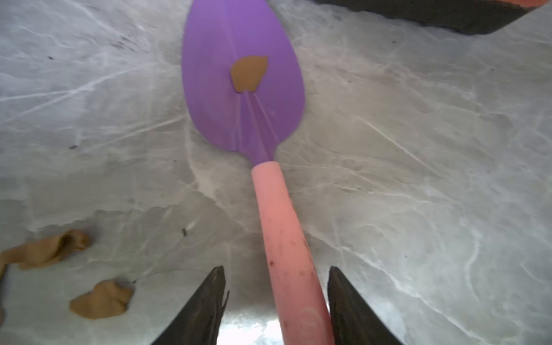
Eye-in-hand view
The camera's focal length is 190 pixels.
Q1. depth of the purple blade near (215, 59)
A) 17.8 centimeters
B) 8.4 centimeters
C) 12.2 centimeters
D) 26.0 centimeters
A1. C) 12.2 centimeters

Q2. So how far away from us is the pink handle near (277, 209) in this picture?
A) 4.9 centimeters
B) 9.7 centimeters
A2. B) 9.7 centimeters

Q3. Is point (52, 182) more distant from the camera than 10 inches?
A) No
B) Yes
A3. A) No

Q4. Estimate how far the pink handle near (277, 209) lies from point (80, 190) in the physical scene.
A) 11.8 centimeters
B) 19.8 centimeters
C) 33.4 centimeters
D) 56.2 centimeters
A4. A) 11.8 centimeters

